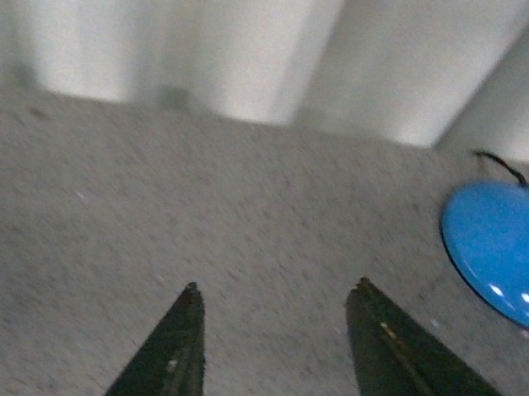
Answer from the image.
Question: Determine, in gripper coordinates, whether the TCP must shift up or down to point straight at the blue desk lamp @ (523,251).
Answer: Down

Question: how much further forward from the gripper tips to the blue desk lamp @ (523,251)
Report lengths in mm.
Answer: 226 millimetres

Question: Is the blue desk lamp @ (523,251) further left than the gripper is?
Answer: No

